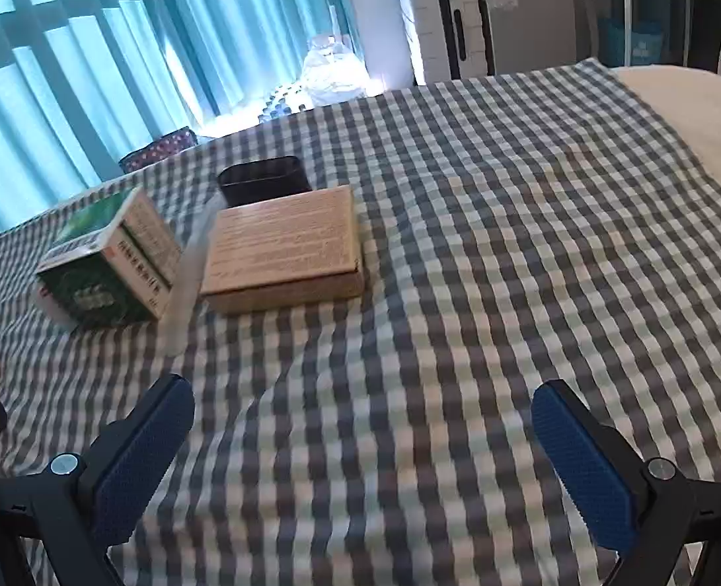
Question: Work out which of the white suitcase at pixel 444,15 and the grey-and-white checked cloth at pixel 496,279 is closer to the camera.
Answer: The grey-and-white checked cloth.

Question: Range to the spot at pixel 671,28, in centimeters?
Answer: Roughly 119 cm.

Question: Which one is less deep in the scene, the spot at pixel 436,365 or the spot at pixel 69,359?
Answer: Closer: the spot at pixel 436,365

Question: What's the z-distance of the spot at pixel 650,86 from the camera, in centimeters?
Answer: 30 cm.

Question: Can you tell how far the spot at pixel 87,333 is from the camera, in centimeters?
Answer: 28 cm or so.

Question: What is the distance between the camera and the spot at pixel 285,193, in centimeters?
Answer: 28 cm or so.

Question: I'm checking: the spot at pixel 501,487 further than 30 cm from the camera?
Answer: no

